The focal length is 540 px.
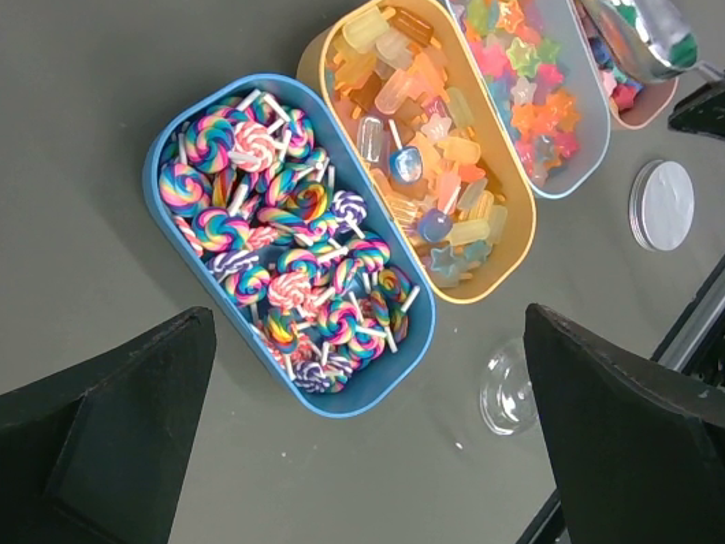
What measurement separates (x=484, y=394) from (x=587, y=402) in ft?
1.06

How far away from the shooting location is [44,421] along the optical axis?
74 millimetres

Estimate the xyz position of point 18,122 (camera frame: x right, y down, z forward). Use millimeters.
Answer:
(-162, -70, 247)

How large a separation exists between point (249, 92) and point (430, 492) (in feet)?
1.00

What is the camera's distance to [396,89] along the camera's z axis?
1.058 feet

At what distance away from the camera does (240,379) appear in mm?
316

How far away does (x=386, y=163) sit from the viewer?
0.33m

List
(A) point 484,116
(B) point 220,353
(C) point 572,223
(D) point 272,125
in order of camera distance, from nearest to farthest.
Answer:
(D) point 272,125 → (B) point 220,353 → (A) point 484,116 → (C) point 572,223

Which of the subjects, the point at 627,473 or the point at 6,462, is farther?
the point at 627,473

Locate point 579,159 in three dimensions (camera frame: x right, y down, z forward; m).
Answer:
(0.165, -0.086, 0.401)

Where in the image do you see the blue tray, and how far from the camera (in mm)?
(163, 148), 264 mm

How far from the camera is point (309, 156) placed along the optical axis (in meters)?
0.29

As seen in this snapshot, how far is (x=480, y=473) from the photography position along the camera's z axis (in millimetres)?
425

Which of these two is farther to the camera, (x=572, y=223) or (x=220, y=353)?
(x=572, y=223)

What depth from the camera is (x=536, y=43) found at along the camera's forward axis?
0.38m

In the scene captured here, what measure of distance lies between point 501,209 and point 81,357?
0.28 m

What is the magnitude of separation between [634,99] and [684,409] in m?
0.44

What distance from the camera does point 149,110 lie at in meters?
0.27
